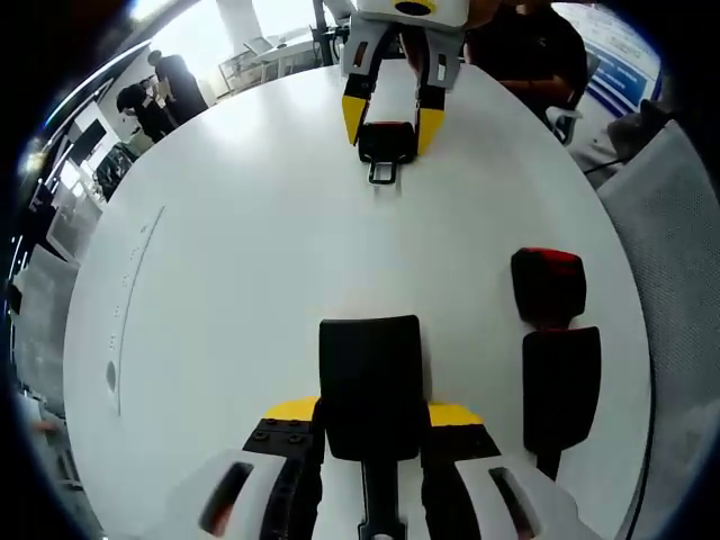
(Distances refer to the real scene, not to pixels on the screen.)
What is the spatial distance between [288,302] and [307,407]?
0.270 feet

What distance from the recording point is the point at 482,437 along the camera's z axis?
0.213 ft

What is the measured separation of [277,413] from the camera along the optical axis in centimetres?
8.3

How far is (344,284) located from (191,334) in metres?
0.137

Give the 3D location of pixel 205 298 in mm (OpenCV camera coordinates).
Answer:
(-137, 10, 164)

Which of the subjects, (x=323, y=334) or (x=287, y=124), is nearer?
(x=323, y=334)

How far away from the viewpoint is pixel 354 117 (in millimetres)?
167

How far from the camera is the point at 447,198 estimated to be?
17.5cm

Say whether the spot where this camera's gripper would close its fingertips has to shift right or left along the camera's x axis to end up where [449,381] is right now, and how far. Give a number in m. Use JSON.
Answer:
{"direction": "right", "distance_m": 0.043}

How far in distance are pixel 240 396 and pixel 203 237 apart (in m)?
0.156

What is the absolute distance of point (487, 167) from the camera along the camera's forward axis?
18.7cm

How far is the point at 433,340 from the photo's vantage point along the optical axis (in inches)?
5.39

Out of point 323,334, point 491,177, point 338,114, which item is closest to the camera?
point 323,334

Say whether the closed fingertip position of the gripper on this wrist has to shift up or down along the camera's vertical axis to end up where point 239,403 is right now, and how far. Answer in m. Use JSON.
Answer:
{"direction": "down", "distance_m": 0.021}

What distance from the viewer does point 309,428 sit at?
0.243ft

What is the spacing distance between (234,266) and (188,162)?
0.926ft

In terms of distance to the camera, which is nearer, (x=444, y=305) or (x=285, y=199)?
(x=444, y=305)

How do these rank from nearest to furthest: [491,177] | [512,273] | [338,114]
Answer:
[512,273]
[491,177]
[338,114]

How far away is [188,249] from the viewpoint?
18.8 centimetres

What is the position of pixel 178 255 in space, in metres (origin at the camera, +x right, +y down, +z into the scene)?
(-0.199, -0.032, 0.187)

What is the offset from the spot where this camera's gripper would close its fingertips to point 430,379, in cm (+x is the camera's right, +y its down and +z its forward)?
(3.1, -0.5, 1.3)

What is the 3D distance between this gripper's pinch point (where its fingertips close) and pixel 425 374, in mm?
33

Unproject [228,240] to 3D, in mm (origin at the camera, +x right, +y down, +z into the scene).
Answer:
(-126, -42, 183)

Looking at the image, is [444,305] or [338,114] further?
[338,114]

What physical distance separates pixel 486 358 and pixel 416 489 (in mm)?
93

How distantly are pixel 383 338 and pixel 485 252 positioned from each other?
0.330ft

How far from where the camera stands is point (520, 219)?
0.162 m
